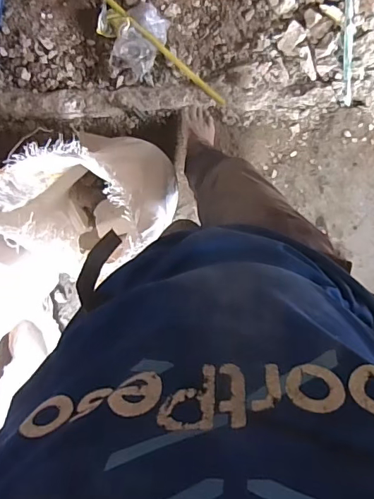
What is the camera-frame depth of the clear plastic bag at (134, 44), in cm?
123.6
